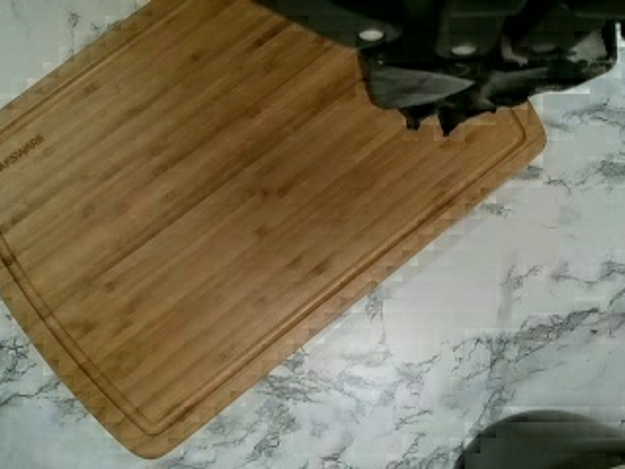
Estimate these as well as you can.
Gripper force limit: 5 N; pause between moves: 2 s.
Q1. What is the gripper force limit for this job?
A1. 5 N

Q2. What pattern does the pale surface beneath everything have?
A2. White and grey marble pattern

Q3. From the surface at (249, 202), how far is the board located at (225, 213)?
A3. 0.8in

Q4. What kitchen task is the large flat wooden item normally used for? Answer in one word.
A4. Cutting

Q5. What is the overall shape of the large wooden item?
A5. Rectangle with rounded corners

